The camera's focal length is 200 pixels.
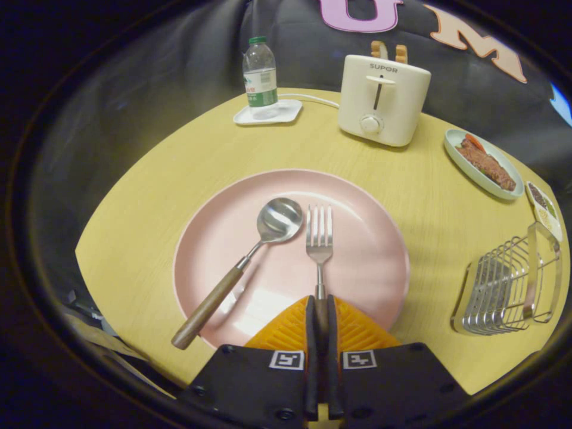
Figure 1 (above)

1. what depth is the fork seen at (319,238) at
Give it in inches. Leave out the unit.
7.2
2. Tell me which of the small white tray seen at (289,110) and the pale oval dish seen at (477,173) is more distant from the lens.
small white tray
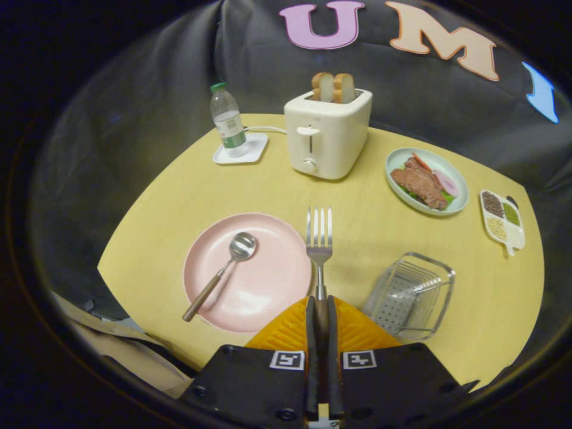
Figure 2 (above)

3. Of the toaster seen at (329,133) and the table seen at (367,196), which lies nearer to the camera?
toaster
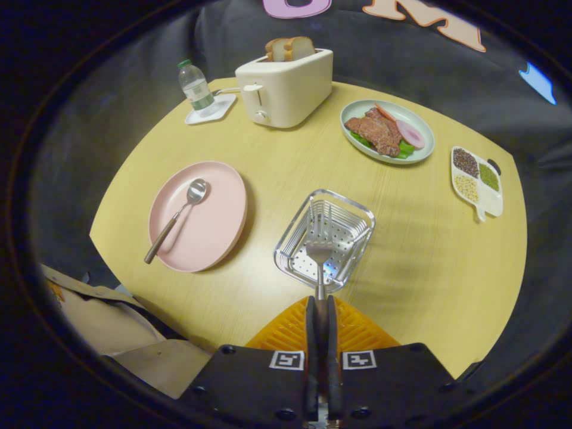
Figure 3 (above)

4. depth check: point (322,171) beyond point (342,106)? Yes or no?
No.
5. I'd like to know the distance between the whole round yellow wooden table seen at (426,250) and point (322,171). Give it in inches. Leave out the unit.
9.2
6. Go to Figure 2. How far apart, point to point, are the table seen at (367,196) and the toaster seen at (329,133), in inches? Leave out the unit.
6.2
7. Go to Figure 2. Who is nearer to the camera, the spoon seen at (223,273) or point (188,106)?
spoon seen at (223,273)
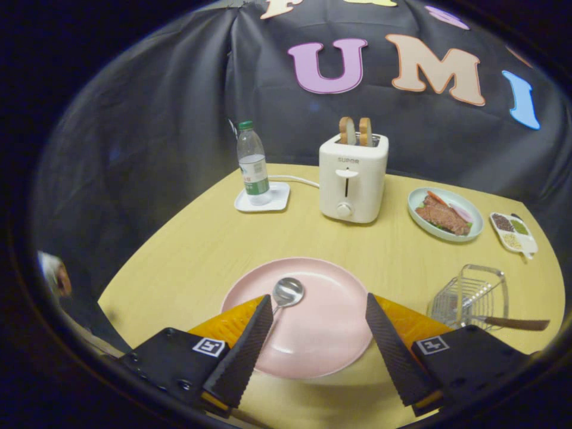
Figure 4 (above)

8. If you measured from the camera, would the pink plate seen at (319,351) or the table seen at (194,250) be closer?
pink plate
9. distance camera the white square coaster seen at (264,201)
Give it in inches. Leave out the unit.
19.7
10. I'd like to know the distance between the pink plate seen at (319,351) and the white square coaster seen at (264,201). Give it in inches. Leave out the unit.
15.9
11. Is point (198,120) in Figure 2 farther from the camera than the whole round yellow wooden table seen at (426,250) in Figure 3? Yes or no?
Yes.
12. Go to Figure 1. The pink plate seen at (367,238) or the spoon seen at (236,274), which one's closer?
spoon
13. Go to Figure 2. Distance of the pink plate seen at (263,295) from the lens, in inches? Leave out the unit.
10.6
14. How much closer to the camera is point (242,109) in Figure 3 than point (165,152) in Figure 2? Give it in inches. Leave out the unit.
10.8
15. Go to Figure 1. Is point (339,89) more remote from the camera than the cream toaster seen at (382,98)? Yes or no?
Yes.
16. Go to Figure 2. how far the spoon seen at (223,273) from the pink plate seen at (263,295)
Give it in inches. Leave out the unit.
2.8
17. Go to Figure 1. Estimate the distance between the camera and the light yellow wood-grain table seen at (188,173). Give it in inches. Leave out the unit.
11.8
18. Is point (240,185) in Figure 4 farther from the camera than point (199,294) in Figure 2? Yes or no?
Yes.
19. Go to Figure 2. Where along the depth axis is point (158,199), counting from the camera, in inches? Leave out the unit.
18.2
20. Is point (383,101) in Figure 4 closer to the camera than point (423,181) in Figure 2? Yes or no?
No.
